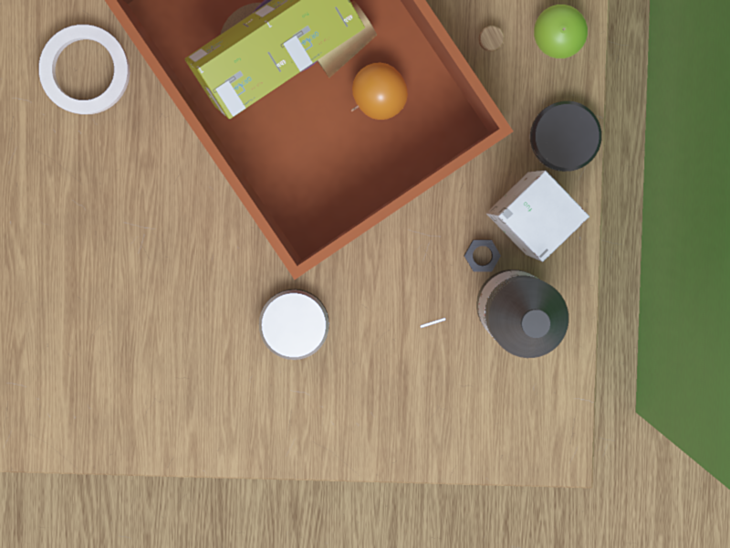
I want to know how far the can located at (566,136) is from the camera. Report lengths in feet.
Approximately 7.2 feet.
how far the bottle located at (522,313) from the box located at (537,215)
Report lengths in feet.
Approximately 0.4 feet.
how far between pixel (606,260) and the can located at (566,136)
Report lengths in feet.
Approximately 3.1 feet.
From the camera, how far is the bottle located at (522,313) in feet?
Approximately 6.4 feet.
